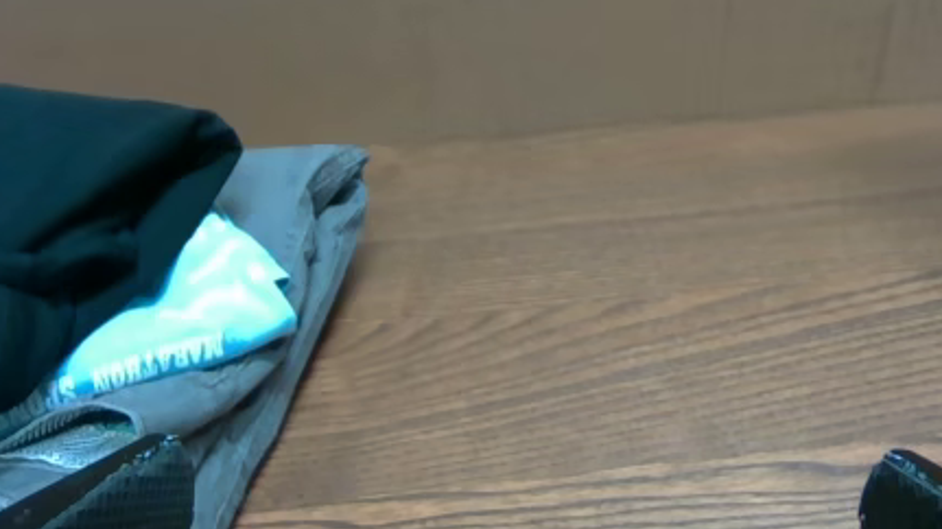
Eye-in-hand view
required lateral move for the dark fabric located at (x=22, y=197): left
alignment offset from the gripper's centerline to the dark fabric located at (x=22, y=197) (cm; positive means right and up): (-20.6, -4.2)
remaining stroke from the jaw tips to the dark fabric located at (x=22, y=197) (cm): 18.7
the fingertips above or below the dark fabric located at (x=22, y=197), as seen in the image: below
